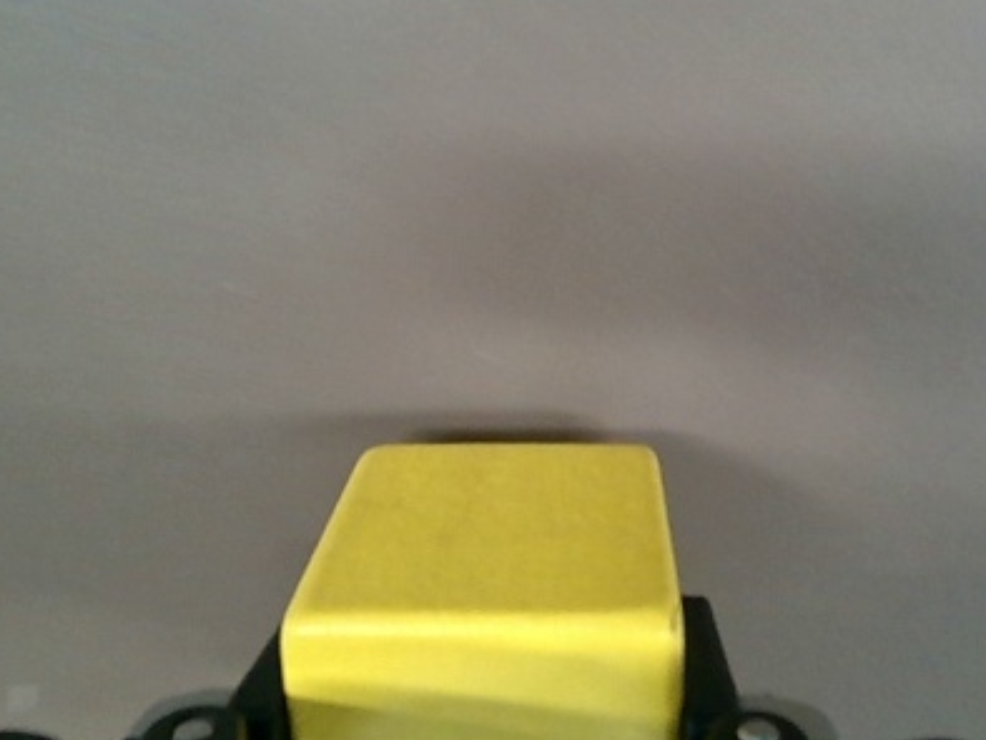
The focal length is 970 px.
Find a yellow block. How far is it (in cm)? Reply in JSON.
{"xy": [485, 630], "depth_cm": 12.2}
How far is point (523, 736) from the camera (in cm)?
12.4
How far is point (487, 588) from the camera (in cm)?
12.9
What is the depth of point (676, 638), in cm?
12.3
